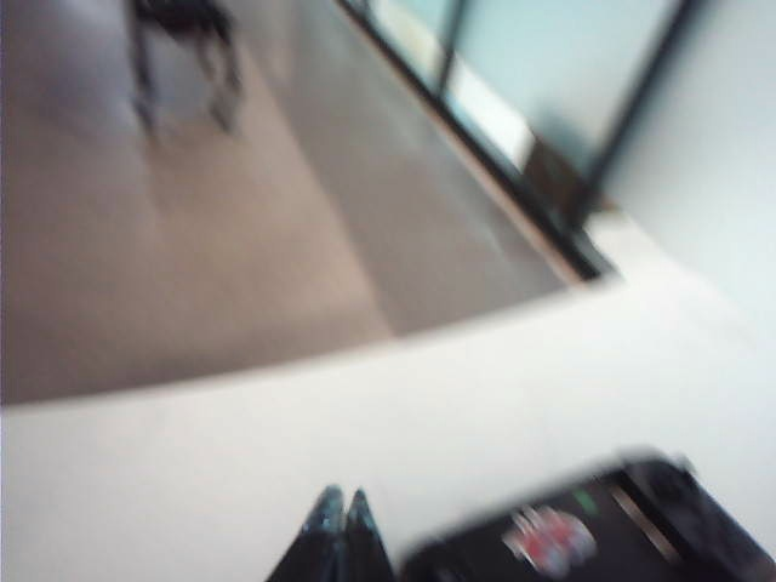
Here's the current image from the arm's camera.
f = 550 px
[request] What lateral and vertical jog brings the TCP onto the line toward the remote control at pixel (608, 535), in millimetres?
[reply] 133 mm to the right and 208 mm down
